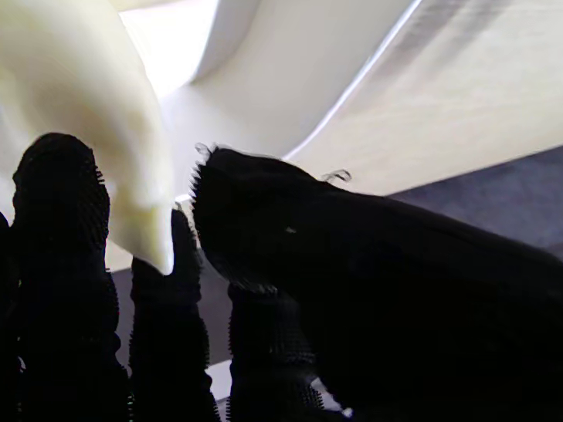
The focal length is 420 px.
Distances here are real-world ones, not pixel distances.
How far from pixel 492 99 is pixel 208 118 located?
0.296 meters

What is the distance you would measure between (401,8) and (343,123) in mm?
182

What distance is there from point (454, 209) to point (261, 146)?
0.442m

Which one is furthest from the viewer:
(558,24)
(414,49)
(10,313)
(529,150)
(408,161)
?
(529,150)

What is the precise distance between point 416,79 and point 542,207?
423mm

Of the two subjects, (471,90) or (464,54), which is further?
(471,90)

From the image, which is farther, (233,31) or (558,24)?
(558,24)

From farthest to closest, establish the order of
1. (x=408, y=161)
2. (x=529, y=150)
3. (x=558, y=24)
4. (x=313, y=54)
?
1. (x=529, y=150)
2. (x=408, y=161)
3. (x=558, y=24)
4. (x=313, y=54)

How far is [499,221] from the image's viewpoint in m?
0.577

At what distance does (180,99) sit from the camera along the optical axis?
17.9cm

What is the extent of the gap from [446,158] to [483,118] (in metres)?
0.080

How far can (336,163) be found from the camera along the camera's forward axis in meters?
0.364

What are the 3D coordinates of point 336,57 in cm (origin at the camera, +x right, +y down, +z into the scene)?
(1.6, -4.9, 14.2)

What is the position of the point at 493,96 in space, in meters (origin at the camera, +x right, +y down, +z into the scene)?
(0.165, -0.092, 0.382)

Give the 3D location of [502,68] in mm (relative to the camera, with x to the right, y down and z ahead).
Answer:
(152, -101, 340)

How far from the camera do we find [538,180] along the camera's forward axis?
0.652 meters

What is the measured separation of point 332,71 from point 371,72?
0.402ft

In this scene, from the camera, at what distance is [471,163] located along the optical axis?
0.564 m

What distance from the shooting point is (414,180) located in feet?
1.728

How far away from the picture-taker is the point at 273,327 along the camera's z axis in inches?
4.74

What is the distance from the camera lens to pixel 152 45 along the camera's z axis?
0.151 m

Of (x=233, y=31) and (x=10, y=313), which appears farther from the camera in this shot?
(x=233, y=31)

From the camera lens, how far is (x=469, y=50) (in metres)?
0.292
